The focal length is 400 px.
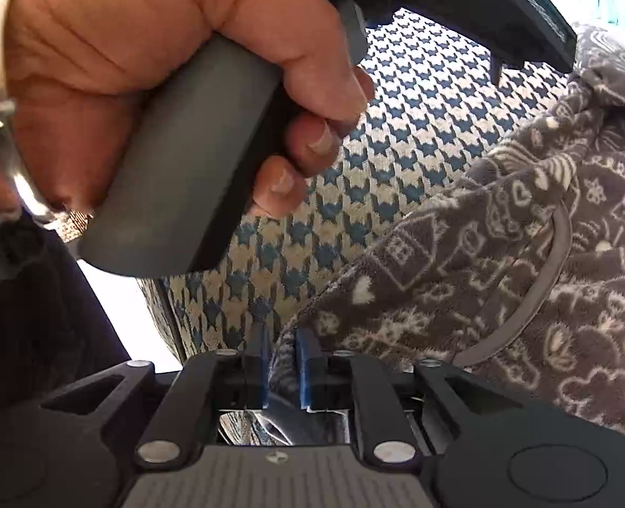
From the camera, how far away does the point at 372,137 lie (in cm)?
26.5

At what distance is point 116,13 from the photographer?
0.222 ft

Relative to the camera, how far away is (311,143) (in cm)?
10.9

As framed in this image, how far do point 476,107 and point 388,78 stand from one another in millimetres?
89

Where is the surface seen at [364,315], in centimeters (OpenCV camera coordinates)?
(2.2, 2.6, 16.6)

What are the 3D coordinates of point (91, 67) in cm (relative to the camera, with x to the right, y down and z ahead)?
(-4.9, -4.2, 7.3)

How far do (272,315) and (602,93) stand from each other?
0.831 feet

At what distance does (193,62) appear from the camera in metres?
0.088

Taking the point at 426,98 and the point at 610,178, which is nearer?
the point at 610,178

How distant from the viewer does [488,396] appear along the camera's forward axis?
7.6 cm

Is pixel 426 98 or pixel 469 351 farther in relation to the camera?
pixel 426 98

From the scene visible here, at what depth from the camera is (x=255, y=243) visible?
0.216 metres

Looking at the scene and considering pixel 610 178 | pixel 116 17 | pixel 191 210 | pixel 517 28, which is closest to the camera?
pixel 116 17

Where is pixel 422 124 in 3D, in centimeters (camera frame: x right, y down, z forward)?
(8.0, -9.2, 27.0)

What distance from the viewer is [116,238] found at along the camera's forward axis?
0.092 m

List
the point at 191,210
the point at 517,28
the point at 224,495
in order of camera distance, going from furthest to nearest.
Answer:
the point at 517,28 → the point at 191,210 → the point at 224,495

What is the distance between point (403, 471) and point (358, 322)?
0.111 meters

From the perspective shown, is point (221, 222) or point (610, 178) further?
point (610, 178)

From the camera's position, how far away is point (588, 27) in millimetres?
242

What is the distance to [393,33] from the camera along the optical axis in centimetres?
39.4

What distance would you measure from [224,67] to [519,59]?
5.58 inches

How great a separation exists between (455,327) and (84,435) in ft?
0.459

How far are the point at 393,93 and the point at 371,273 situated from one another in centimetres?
20.0
